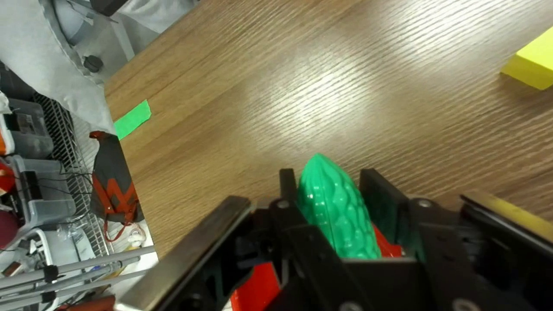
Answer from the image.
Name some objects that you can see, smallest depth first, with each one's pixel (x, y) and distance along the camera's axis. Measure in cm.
yellow block: [532, 65]; 18.8 cm
green tape piece: [125, 125]; 37.7 cm
clear plastic container: [38, 235]; 107.7 cm
clear plastic container: [44, 197]; 110.5 cm
clear plastic container: [24, 132]; 117.0 cm
black and red bag: [114, 198]; 118.6 cm
metal wire rack: [76, 152]; 124.9 cm

